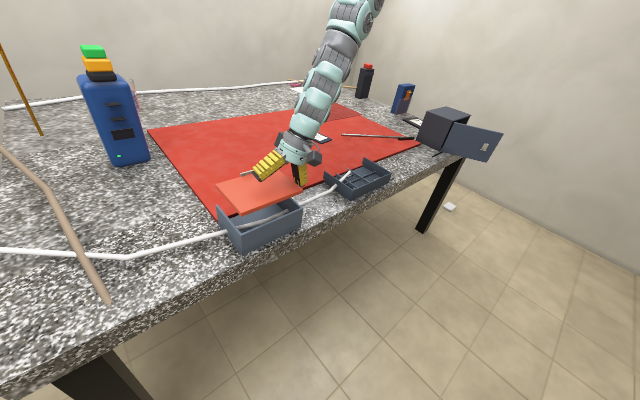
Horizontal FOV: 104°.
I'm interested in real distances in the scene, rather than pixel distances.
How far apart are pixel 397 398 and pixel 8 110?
1951 millimetres

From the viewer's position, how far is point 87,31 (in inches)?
57.00

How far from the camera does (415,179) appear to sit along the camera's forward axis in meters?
1.083

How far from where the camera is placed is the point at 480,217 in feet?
6.978

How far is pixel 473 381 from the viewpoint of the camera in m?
1.116

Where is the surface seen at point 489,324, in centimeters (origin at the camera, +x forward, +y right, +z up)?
(134.7, 90.3, -66.3)

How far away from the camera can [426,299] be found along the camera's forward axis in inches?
55.87

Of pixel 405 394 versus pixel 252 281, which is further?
pixel 252 281

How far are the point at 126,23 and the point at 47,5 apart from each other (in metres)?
0.333

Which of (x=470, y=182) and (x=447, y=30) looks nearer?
(x=447, y=30)

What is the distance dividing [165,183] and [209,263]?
0.365 meters

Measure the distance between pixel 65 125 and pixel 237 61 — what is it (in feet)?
4.637

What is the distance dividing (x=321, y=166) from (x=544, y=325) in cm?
153.0

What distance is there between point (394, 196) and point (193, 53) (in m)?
1.918

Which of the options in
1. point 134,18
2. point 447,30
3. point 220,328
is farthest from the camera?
point 447,30

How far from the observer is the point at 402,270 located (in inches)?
61.50

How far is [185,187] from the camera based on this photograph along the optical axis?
782mm

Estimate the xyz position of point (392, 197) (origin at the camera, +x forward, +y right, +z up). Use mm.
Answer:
(2191, 628, 22)

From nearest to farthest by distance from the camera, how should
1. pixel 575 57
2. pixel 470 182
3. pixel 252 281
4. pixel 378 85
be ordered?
pixel 252 281
pixel 575 57
pixel 470 182
pixel 378 85

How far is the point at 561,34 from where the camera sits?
1.708m

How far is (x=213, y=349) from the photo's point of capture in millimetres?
1081

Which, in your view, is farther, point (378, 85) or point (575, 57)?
point (378, 85)

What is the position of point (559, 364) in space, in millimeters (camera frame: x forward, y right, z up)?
(1227, 1161, -798)
